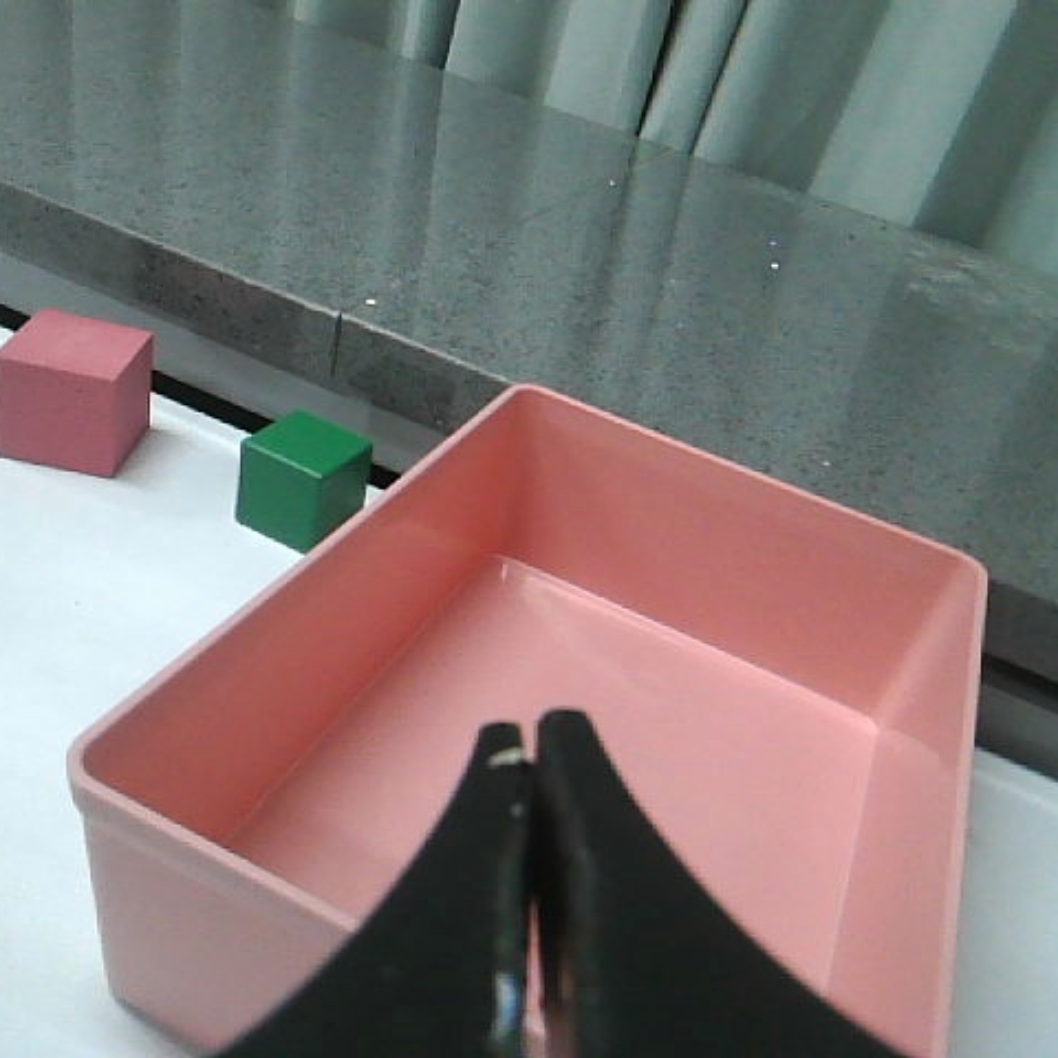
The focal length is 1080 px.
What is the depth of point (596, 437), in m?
0.533
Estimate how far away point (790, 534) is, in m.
0.515
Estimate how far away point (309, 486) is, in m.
0.534
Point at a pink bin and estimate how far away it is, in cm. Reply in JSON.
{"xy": [765, 649], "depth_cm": 54.6}
